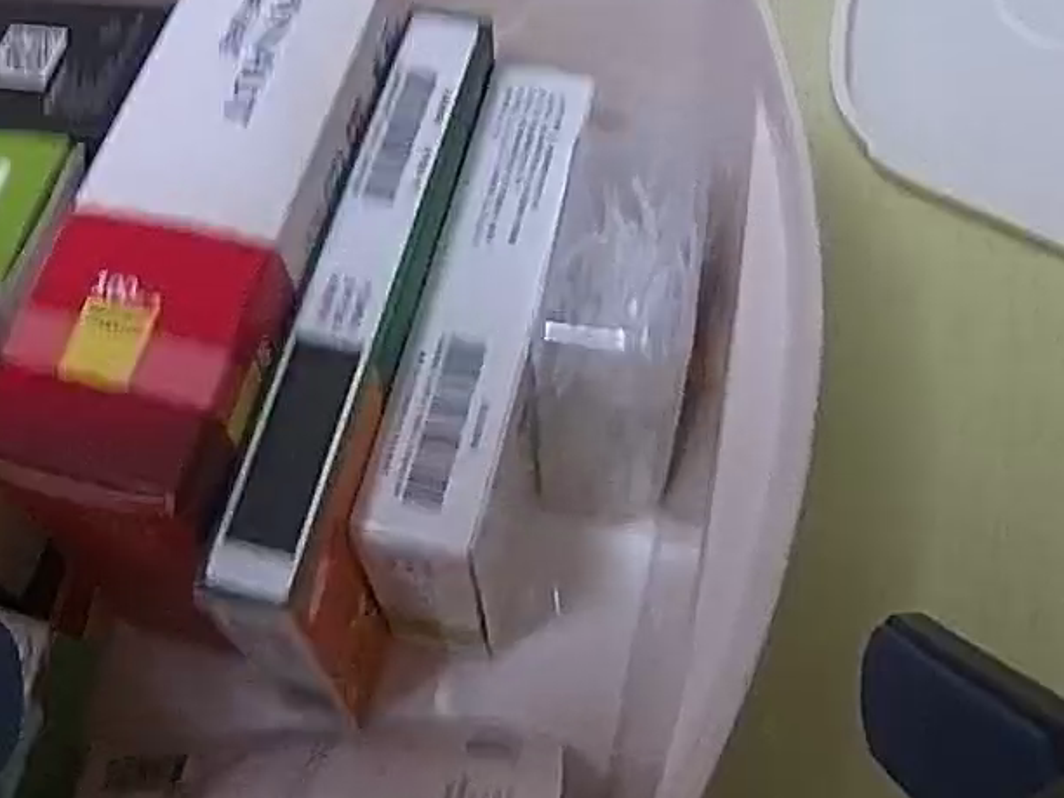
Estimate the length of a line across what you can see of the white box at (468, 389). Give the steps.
Real span ≈ 12.8 cm
Endpoints: (447, 643), (495, 75)
Apparent span = √((495 − 447)² + (643 − 75)²) = 570 px
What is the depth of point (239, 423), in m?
0.238
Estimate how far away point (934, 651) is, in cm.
11.8
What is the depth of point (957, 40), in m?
0.399
